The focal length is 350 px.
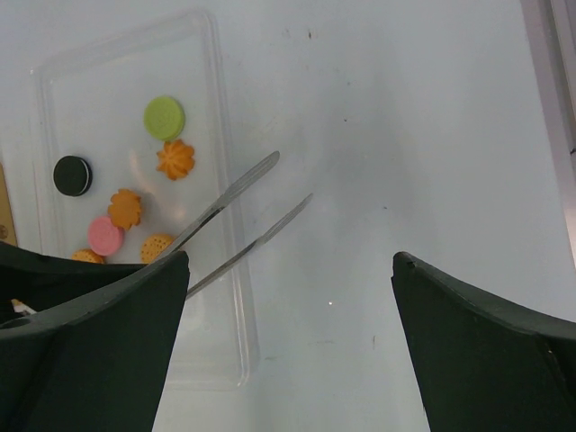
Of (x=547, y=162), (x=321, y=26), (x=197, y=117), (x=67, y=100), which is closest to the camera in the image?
(x=547, y=162)

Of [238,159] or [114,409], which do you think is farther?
[238,159]

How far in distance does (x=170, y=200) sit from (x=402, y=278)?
0.972 ft

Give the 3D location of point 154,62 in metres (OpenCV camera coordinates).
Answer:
(-0.148, -0.168, 0.376)

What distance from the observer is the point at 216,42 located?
35.5 centimetres

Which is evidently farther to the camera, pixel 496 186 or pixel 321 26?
pixel 321 26

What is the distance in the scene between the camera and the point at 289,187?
13.23 inches

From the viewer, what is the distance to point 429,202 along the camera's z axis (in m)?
0.301

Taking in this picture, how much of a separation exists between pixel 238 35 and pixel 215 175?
0.464 ft

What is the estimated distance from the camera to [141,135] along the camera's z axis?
0.382 m

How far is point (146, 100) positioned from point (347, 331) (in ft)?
1.043

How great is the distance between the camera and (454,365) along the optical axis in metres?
0.092

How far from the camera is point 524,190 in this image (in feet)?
0.920

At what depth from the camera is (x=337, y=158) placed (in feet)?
1.059

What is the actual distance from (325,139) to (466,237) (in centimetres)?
14.9

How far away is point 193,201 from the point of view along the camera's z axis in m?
0.365

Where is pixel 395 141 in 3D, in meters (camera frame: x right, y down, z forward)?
(0.091, -0.067, 0.308)

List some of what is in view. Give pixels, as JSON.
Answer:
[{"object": "clear plastic tray", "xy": [214, 301]}]
